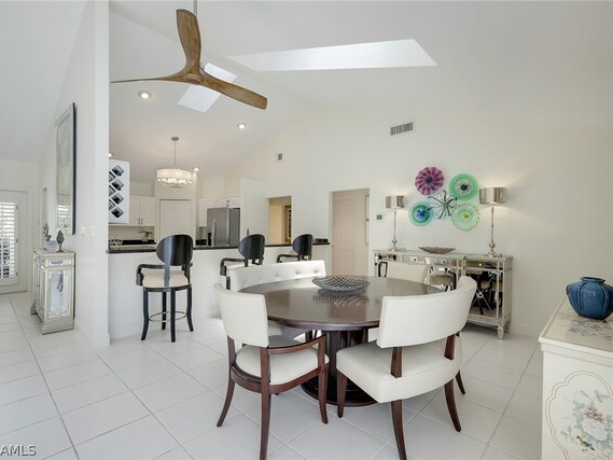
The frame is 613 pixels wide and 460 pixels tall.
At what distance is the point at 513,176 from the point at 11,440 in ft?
16.5

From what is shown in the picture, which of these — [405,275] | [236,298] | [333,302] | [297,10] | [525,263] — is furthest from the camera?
[525,263]

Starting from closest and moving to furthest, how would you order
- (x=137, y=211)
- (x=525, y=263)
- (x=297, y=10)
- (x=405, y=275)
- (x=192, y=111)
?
1. (x=297, y=10)
2. (x=405, y=275)
3. (x=525, y=263)
4. (x=192, y=111)
5. (x=137, y=211)

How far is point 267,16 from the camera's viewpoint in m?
2.93

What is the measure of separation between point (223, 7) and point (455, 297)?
327 cm

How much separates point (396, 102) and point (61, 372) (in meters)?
5.11

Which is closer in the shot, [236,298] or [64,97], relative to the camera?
[236,298]

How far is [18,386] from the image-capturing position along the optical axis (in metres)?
2.34

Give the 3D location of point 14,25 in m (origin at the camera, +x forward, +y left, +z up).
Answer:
(3.43, 3.24, 2.27)

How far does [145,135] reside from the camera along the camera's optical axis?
589 centimetres

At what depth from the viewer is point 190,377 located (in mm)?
2534

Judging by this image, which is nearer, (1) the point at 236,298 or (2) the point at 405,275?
(1) the point at 236,298

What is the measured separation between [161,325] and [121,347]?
640 millimetres

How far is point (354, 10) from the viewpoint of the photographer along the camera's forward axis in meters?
2.52

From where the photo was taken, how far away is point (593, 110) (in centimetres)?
304

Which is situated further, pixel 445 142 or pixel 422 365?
pixel 445 142

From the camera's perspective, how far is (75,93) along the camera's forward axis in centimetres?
374

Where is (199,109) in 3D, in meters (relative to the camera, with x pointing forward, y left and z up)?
(5.47, 1.88, 2.12)

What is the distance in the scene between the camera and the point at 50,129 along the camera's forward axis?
515 cm

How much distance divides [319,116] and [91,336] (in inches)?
195

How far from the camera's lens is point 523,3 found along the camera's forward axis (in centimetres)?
204

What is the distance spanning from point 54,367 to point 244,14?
12.0 ft

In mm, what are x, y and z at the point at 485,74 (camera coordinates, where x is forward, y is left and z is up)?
(3052, -1740, 1510)
